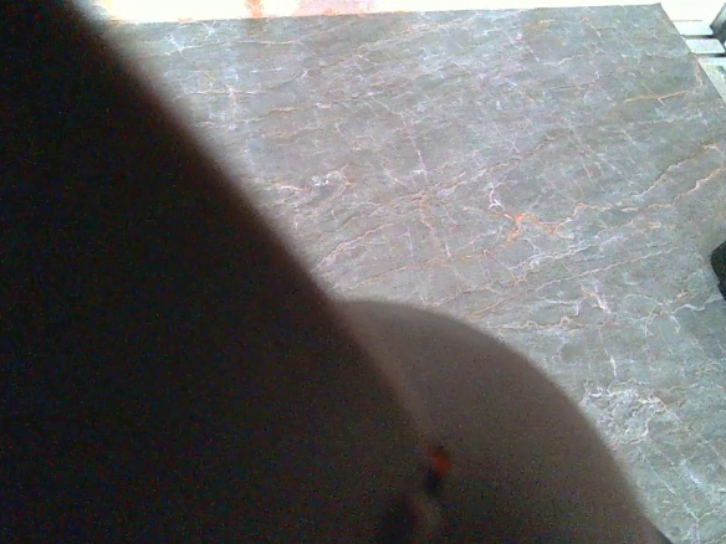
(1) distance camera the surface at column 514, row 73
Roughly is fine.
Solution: Roughly 17 inches.
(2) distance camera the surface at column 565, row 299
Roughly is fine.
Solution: Roughly 12 inches.
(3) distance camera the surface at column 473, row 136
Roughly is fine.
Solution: Roughly 15 inches.
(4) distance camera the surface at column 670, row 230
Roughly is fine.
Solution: Roughly 14 inches.
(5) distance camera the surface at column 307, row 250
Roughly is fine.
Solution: Roughly 13 inches.
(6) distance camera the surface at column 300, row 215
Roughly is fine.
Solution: Roughly 14 inches.
